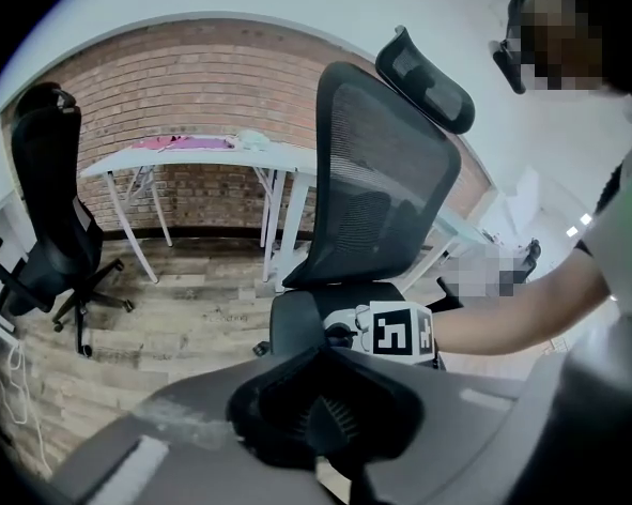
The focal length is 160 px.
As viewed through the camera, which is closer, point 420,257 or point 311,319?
point 311,319

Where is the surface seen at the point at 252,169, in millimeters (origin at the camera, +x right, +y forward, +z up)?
(-401, 951, 540)

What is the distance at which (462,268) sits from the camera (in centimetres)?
232.9

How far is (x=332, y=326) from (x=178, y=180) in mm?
1223

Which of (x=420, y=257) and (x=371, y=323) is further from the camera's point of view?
(x=420, y=257)

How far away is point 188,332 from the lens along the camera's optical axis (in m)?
0.630

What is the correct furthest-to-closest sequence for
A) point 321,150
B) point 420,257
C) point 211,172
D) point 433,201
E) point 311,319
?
point 420,257 → point 211,172 → point 433,201 → point 321,150 → point 311,319

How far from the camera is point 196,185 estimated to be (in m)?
0.884

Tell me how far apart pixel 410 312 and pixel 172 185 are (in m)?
1.330

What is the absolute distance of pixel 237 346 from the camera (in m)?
0.672

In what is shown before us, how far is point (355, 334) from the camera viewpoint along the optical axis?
0.712 ft

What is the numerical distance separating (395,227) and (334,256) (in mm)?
202

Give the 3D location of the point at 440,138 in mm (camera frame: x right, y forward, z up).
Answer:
(349, 346, 333)

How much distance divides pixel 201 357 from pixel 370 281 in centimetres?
84.8

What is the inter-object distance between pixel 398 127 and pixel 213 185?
1.075m

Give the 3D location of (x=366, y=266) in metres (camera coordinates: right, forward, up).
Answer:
(0.155, 0.481, -0.043)

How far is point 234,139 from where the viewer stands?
20.75 inches

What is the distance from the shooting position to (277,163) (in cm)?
47.6

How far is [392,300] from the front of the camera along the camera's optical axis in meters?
0.575

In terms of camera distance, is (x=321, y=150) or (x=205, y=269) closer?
(x=321, y=150)

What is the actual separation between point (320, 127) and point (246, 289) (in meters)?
0.916

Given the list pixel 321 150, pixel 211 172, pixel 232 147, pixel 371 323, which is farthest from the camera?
pixel 211 172

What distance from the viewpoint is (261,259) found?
3.743ft
